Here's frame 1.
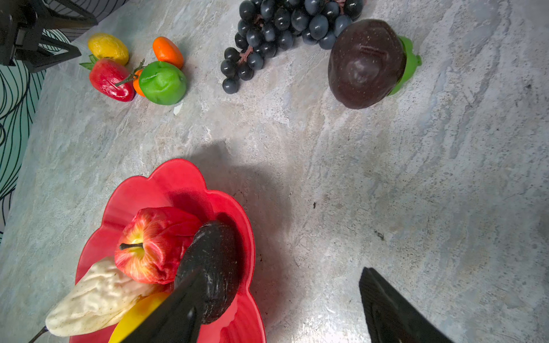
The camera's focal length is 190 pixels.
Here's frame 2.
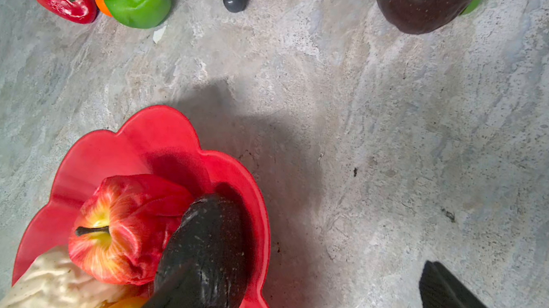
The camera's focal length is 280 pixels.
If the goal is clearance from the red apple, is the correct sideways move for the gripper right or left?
right

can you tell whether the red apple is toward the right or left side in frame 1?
left

